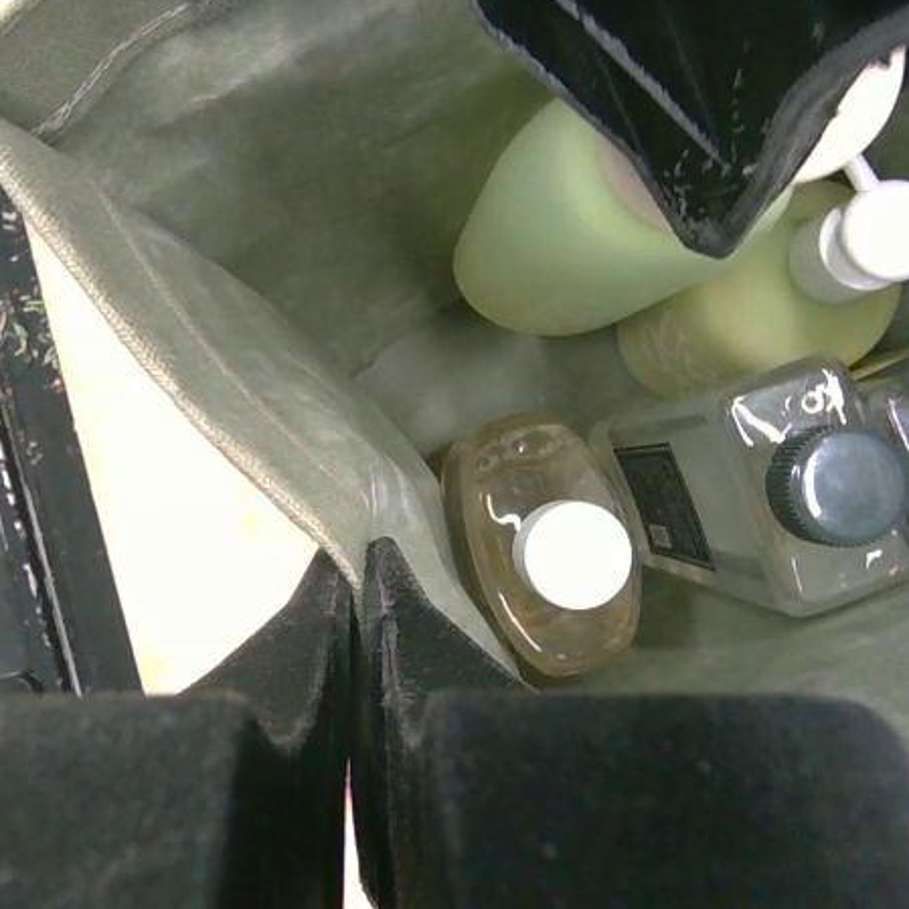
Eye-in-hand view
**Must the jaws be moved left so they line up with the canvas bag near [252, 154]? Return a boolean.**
True

